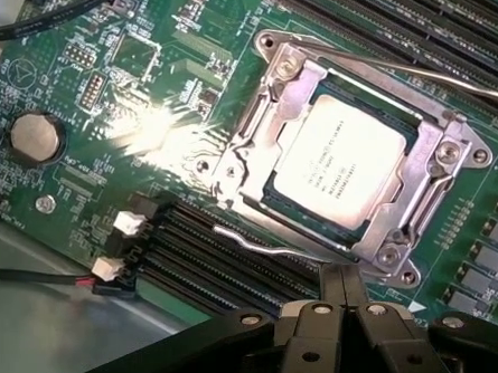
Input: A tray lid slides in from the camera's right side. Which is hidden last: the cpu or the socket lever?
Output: the cpu
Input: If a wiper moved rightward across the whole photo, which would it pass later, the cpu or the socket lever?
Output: the socket lever
